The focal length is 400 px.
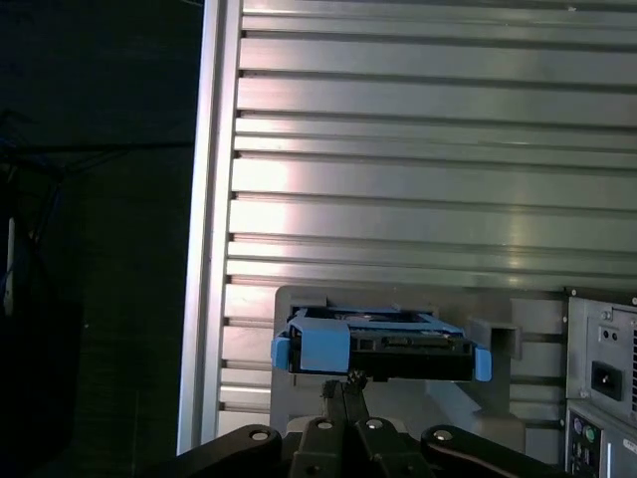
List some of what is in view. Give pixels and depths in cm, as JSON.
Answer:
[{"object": "disk", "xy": [378, 344], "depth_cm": 21.5}]

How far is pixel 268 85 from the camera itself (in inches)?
14.94

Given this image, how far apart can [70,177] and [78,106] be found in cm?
23.4

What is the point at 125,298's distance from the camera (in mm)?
1183

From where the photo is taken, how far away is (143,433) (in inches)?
45.89

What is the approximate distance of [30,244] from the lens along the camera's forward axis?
1.036m

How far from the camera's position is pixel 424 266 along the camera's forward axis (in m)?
0.369

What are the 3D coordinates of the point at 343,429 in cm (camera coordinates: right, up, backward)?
(0.8, -5.5, -11.6)

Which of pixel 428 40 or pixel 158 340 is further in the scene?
pixel 158 340

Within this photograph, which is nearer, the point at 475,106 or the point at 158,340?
the point at 475,106

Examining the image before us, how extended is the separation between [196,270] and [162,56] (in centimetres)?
112.8

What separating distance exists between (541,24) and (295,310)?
355 millimetres

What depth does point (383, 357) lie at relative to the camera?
0.214 meters

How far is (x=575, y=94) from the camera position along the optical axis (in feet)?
1.215

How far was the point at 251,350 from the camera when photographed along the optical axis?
14.51 inches

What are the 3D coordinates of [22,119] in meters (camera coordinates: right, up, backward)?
(-0.934, 0.398, -1.236)

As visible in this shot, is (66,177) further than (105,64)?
No

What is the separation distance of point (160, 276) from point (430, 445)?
118.6cm
